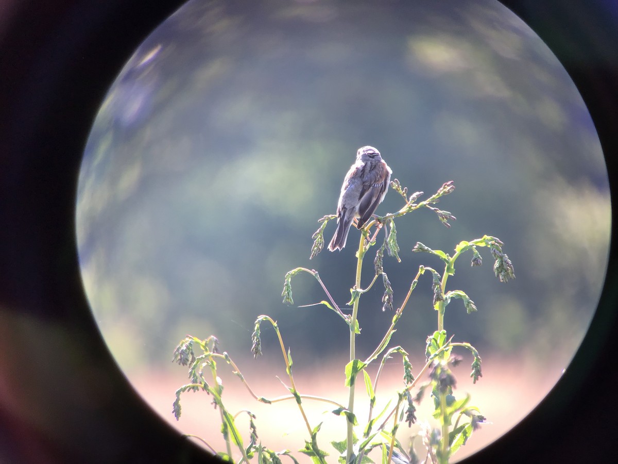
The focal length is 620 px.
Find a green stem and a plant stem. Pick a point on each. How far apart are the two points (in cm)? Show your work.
Green stem: pixel (289, 371), depth: about 80.0 cm
Plant stem: pixel (221, 411), depth: about 78.4 cm
Offset in the image plane: about 9.8 cm
Depth offset = 80.0 - 78.4 = 1.6 cm
Straight-line distance = sqrt(offset in the image plane^2 + depth offset^2) = sqrt(9.8^2 + 1.6^2) = 9.9 cm
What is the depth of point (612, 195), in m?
1.025
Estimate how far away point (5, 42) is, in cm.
86.4
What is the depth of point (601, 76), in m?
0.967
